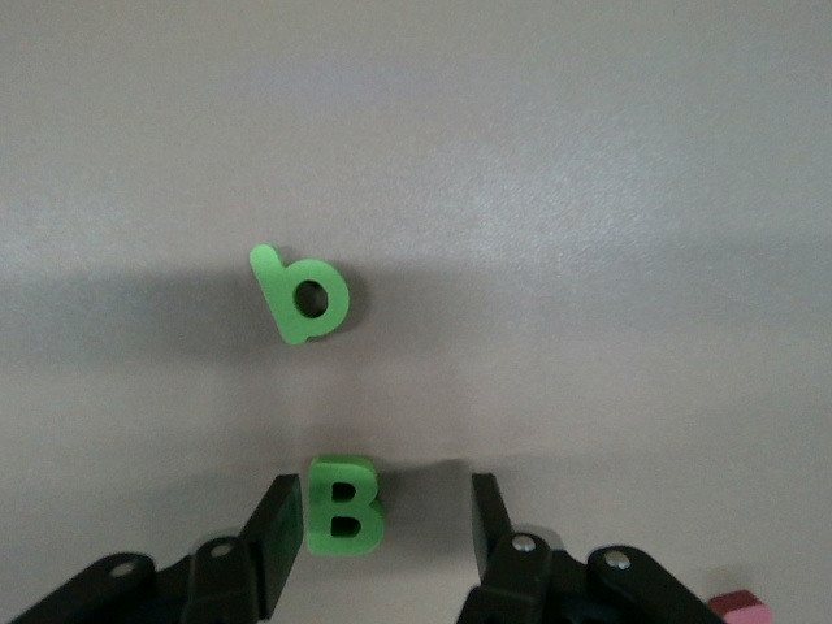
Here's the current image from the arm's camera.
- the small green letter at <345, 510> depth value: 16 cm
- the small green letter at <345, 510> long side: 3 cm
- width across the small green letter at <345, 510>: 2 cm
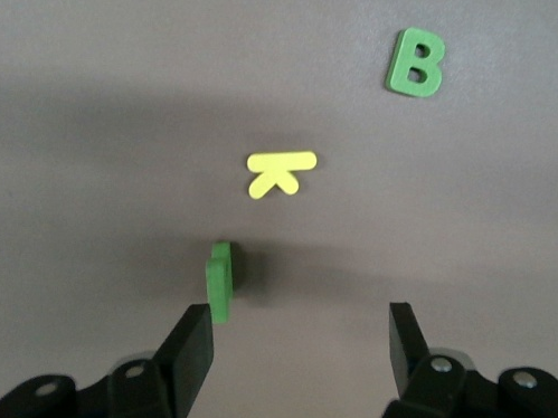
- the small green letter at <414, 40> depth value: 21 cm
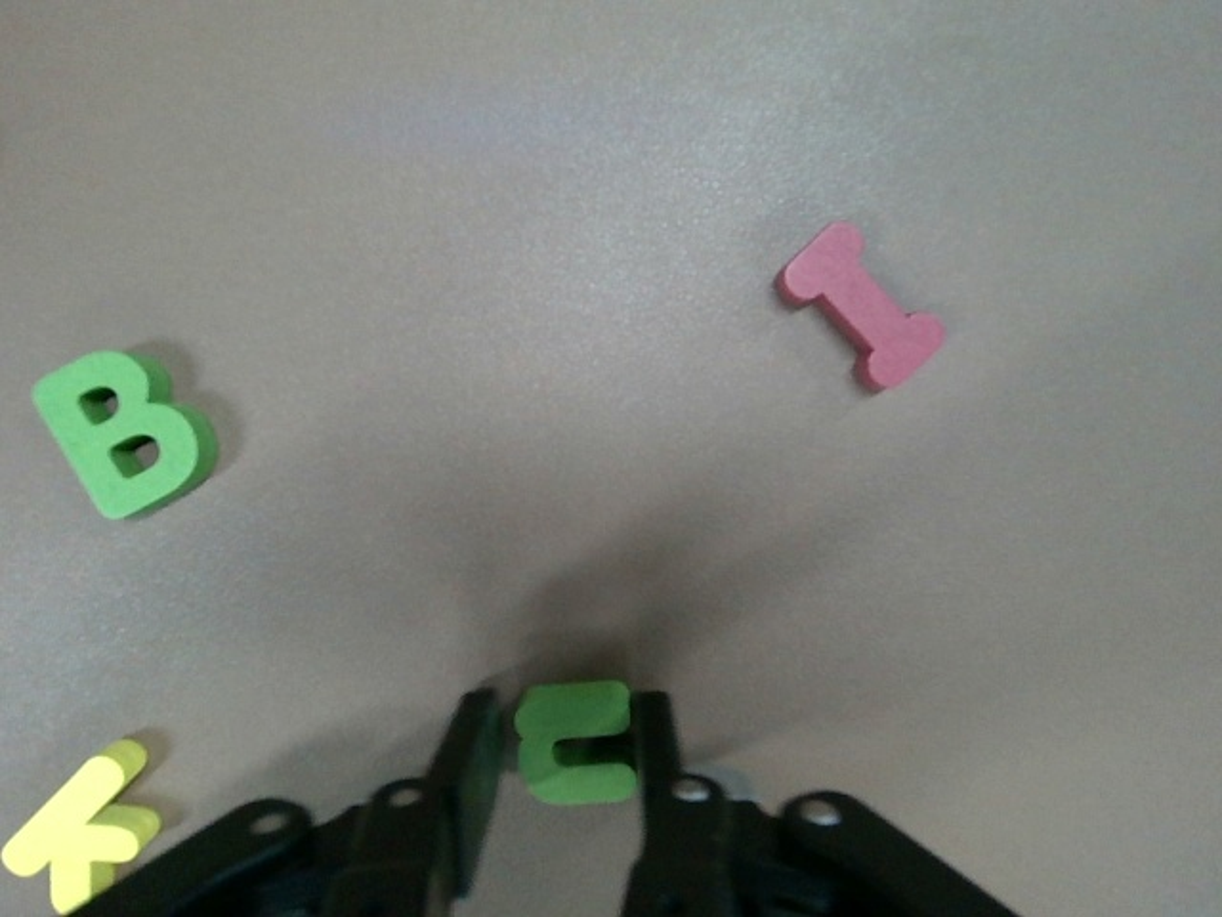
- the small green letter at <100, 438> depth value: 14 cm
